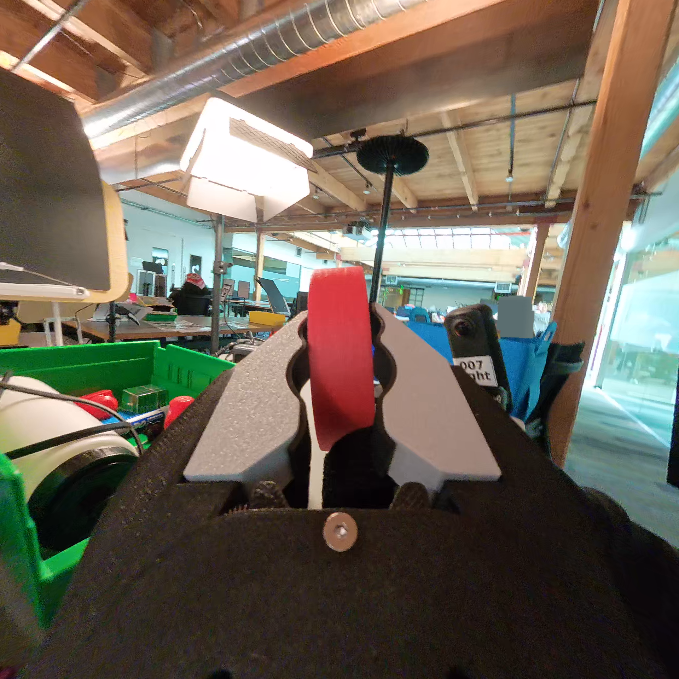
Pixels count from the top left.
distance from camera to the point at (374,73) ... 2.16 meters
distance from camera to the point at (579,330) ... 1.38 meters
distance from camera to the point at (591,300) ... 1.36 meters
